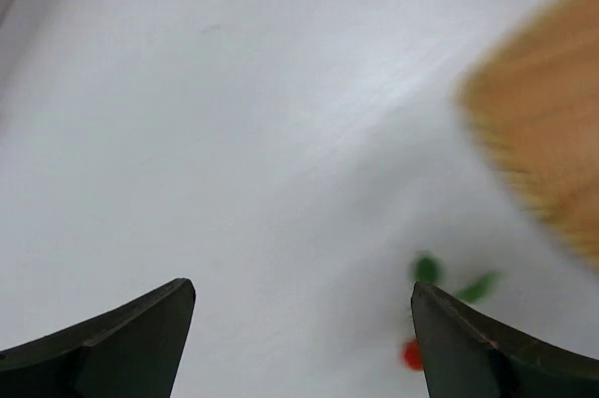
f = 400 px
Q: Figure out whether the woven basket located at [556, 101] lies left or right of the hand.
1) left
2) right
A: 2) right
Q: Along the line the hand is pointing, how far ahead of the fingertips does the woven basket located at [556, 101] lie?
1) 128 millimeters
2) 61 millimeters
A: 1) 128 millimeters
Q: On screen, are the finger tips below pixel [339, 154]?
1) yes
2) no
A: 1) yes
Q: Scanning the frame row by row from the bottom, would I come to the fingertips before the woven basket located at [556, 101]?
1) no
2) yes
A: 2) yes
